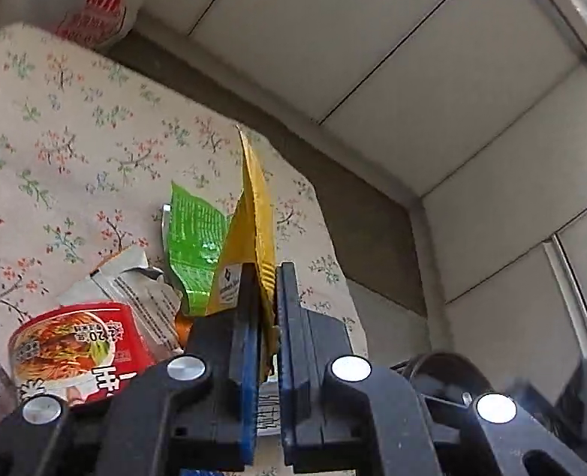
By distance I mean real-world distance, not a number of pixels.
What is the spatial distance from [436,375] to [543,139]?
2.410ft

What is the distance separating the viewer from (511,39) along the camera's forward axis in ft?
3.14

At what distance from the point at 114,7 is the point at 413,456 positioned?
917mm

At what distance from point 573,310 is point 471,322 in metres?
0.26

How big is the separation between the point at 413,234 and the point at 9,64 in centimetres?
118.7

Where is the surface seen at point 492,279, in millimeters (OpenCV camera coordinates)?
(459, 109, 1001)

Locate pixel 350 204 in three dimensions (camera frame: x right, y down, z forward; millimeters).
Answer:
(150, -88, 1224)

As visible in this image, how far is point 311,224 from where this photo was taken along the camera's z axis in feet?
2.00

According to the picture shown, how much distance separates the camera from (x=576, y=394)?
9.62 inches

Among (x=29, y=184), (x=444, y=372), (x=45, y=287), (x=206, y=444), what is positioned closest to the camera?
(x=206, y=444)

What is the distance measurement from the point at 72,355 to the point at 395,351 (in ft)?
2.90

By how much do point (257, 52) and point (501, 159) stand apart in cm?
68.8

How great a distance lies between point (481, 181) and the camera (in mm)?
1166

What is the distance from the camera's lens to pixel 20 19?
678mm

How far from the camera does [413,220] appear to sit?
1.39m

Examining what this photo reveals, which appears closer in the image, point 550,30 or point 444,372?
point 444,372

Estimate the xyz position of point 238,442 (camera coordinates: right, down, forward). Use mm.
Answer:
(-8, 32, 67)

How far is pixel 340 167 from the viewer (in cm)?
128.2

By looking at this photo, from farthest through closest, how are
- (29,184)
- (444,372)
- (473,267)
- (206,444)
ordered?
(473,267), (444,372), (29,184), (206,444)

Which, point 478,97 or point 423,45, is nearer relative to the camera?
point 423,45

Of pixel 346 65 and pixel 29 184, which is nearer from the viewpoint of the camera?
pixel 29 184

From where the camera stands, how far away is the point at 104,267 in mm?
340

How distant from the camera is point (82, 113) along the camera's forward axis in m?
0.45
